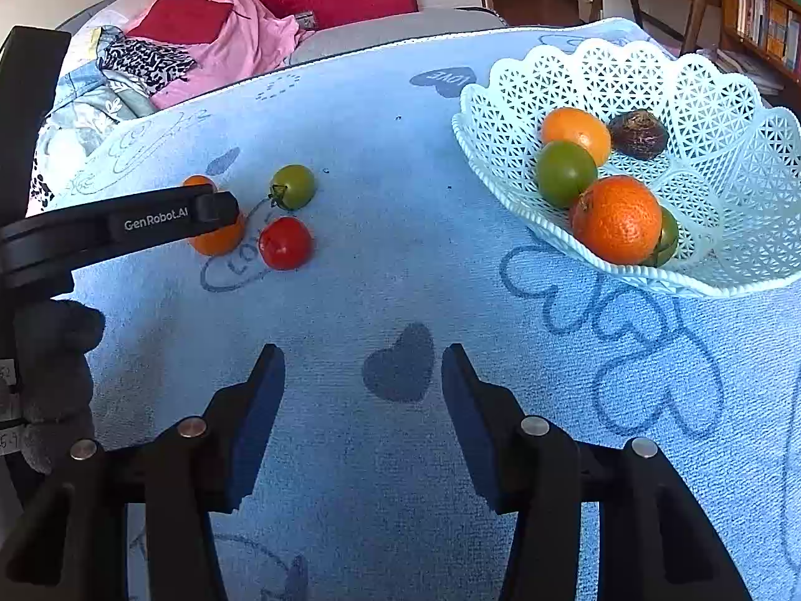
- the red tomato seen at (x=286, y=241)_width: 3 cm.
- the red tomato seen at (x=286, y=241) distance from viewpoint: 20 cm.
